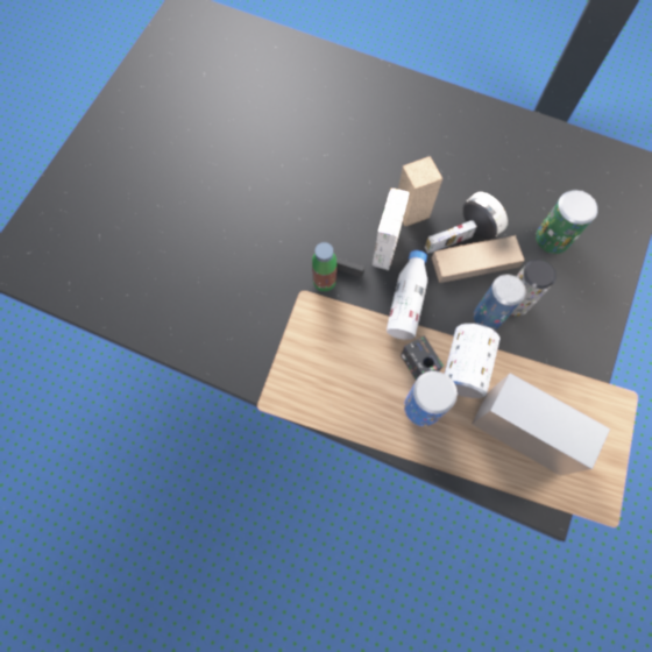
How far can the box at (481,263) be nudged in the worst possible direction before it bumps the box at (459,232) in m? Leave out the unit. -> 0.011
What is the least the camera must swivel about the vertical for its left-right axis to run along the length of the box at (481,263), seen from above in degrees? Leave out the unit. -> 12
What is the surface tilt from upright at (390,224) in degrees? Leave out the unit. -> 90
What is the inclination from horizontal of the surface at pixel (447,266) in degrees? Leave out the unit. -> 0
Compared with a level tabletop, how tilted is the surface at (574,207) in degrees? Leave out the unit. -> 0
